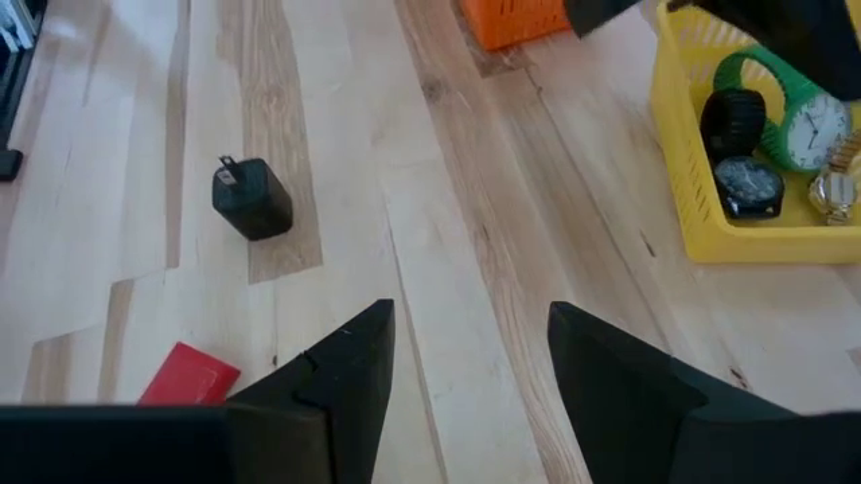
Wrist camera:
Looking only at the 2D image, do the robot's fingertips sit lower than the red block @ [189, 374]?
no
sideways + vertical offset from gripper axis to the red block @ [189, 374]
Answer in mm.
left by 134 and down by 84
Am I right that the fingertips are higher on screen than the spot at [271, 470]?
yes
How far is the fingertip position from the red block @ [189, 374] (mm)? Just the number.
181
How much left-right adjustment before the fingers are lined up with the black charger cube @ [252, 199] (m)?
left by 0.110
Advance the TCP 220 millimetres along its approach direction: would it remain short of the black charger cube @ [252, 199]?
no
